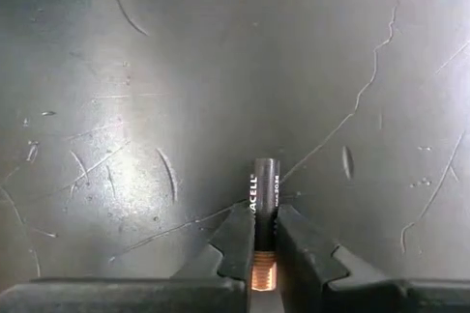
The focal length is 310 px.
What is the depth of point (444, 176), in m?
0.110
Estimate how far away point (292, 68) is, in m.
0.109
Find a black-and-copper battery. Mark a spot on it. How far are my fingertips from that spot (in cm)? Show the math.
Where the fingertips would meet: at (263, 222), depth: about 11.0 cm
Black-and-copper battery: at (264, 187), depth: about 10.0 cm
Forward = object depth - fingertip depth = 10.0 - 11.0 = -1.0 cm
Right of the fingertips: about 0.0 cm
Down from the fingertips: about -1.3 cm
Distance = sqrt(forward^2 + right^2 + down^2) = sqrt((-1.0)^2 + 0.0^2 + (-1.3)^2) = 1.6 cm
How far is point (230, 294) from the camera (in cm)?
3.7
